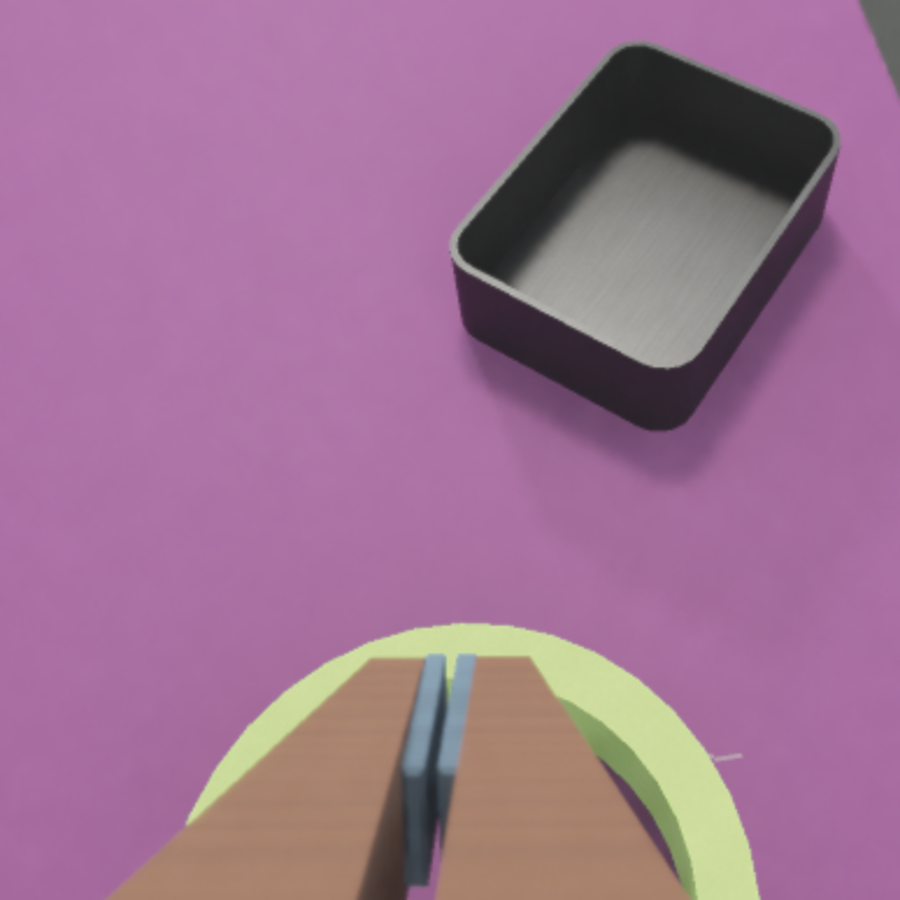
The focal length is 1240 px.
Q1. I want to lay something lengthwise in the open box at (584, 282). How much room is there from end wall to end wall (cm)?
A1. 7.6

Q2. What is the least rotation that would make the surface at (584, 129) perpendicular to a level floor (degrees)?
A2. 0

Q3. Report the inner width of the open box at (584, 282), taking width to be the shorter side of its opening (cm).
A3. 5.7

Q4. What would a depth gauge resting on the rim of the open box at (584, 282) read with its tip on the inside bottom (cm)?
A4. 2.5

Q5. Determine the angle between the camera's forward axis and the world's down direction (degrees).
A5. 29

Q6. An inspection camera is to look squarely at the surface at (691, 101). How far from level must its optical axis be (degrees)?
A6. 0

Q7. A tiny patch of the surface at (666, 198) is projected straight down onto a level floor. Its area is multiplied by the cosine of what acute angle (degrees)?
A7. 0

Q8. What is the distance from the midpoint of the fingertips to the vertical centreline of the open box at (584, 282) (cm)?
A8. 14.4

